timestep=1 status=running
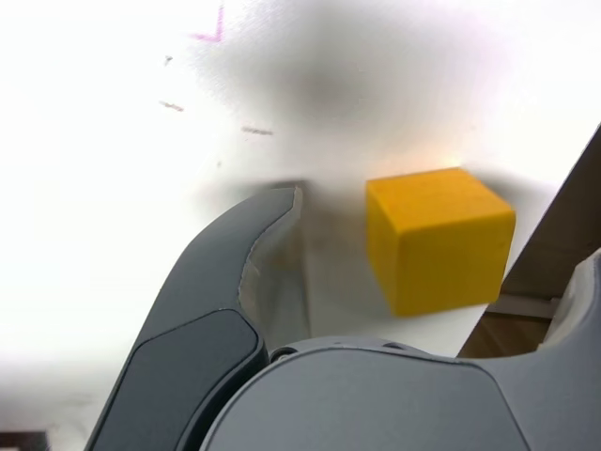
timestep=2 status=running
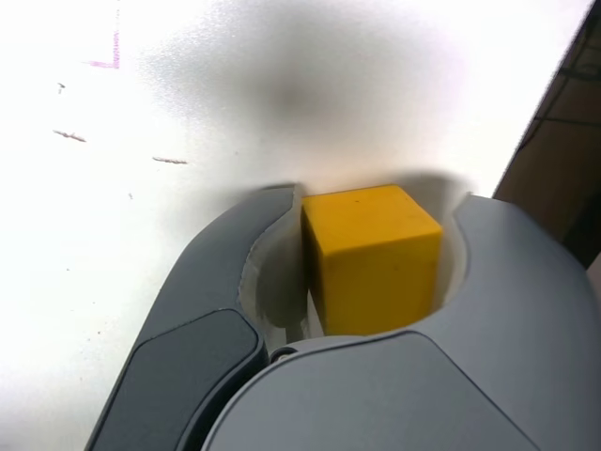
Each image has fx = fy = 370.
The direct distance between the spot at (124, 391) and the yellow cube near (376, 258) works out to 7.0 centimeters.
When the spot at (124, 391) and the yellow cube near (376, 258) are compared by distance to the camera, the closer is the spot at (124, 391).
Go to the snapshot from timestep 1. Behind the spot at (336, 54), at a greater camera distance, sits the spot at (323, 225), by 3.6 centimeters.
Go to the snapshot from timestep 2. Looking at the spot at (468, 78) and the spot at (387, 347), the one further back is the spot at (468, 78).
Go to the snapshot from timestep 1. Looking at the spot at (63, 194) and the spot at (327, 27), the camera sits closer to the spot at (327, 27).
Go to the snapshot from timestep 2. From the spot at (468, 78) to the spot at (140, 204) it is 12.4 centimeters.
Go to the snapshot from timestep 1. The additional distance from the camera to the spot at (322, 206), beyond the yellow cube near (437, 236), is 3.4 centimeters.
